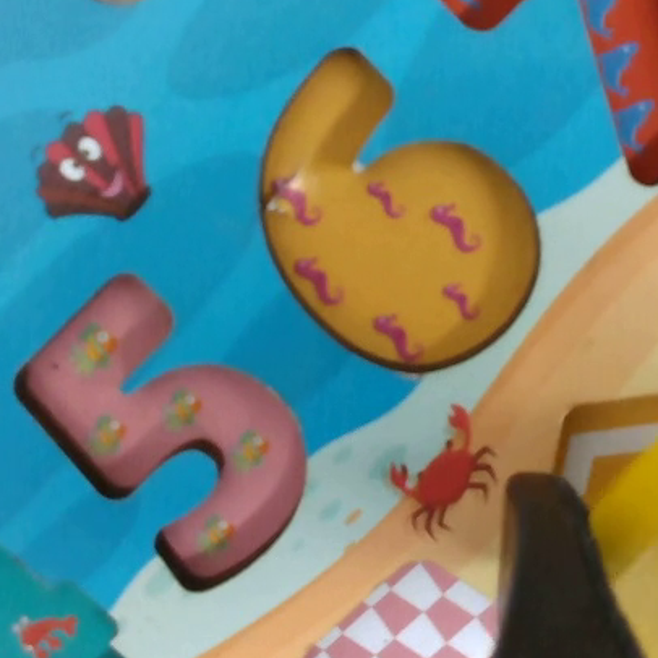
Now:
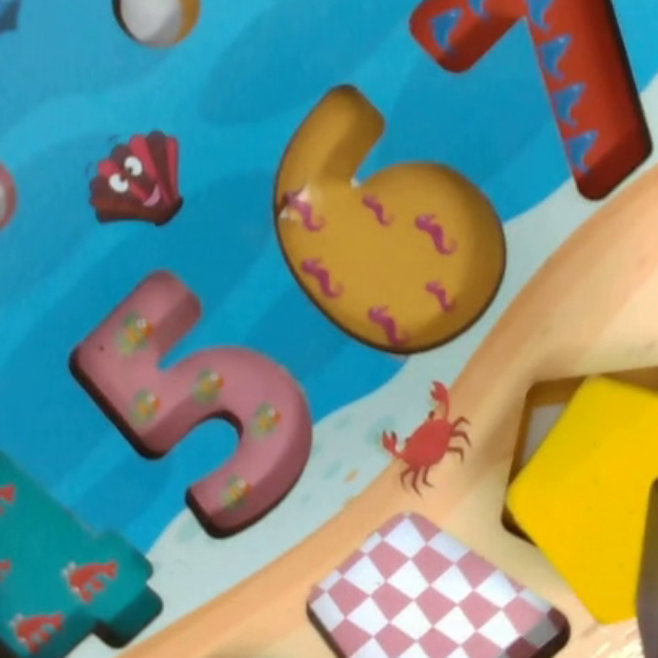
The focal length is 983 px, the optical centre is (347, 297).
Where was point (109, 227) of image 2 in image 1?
[61, 223]
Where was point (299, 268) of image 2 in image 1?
[290, 270]
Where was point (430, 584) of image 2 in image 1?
[446, 641]
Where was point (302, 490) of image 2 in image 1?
[294, 534]
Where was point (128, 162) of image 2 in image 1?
[84, 145]
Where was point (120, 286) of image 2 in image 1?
[76, 292]
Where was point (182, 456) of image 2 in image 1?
[152, 493]
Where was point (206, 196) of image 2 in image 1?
[179, 184]
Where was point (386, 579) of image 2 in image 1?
[395, 636]
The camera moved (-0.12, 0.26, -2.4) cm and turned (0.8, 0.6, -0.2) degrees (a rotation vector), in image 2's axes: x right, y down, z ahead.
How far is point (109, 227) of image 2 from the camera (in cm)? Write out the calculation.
In image 1: (61, 223)
Lens distortion: small
With the camera's turn undone = (61, 223) rotated by (-0.8, -0.6, 0.2) degrees = (50, 236)
Disparity in x = 50 - 109 = -59 px
Pixels from centre = 50 - 347 = -297 px
Depth = (focal length * move right - pixels from centre * move ahead) / disparity = (983 * (-0.12) - (-297) * (-2.4)) / (-59) = (-117.96 - 712.8) / (-59) = -830.76 / (-59) = 14.1 cm
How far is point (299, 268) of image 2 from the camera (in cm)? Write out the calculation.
In image 1: (290, 270)
Lens distortion: small
With the camera's turn undone = (290, 270) rotated by (-0.8, -0.6, 0.2) degrees = (280, 284)
Disparity in x = 280 - 299 = -19 px
Pixels from centre = 280 - 347 = -67 px
Depth = (focal length * move right - pixels from centre * move ahead) / disparity = (983 * (-0.12) - (-67) * (-2.4)) / (-19) = (-117.96 - 160.8) / (-19) = -278.76 / (-19) = 14.7 cm
